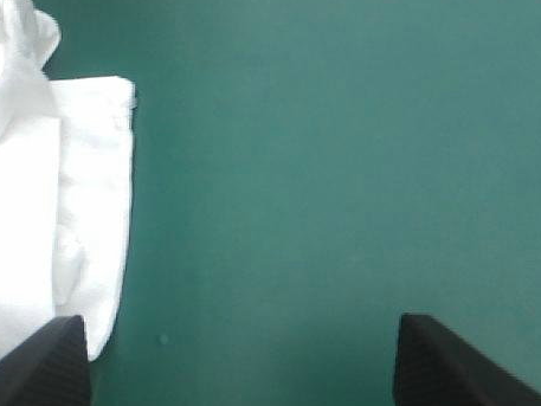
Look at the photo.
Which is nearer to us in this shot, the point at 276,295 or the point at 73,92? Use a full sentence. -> For the point at 276,295 versus the point at 73,92, closer to the camera is the point at 276,295.
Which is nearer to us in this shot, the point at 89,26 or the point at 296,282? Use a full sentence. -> For the point at 89,26 versus the point at 296,282, closer to the camera is the point at 296,282.
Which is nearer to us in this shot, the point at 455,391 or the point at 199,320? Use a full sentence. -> For the point at 455,391 versus the point at 199,320, closer to the camera is the point at 455,391.
